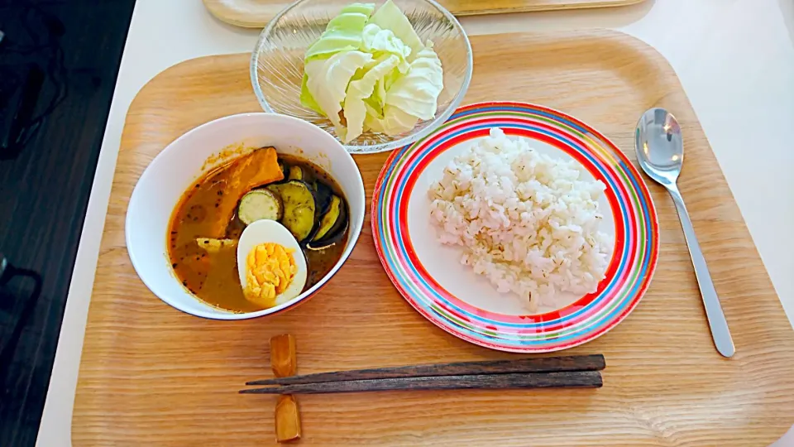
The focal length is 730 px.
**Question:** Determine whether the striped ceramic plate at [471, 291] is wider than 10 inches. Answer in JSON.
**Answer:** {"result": false}

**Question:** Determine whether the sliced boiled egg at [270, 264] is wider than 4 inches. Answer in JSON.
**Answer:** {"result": false}

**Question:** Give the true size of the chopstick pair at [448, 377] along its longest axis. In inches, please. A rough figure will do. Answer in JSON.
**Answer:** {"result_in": 9}

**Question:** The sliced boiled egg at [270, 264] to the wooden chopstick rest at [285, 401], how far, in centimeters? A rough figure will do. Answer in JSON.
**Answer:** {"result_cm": 8}

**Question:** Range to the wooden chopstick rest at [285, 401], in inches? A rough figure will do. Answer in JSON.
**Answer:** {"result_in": 17}

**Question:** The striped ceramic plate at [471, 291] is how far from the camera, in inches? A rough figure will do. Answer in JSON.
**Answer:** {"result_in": 18}

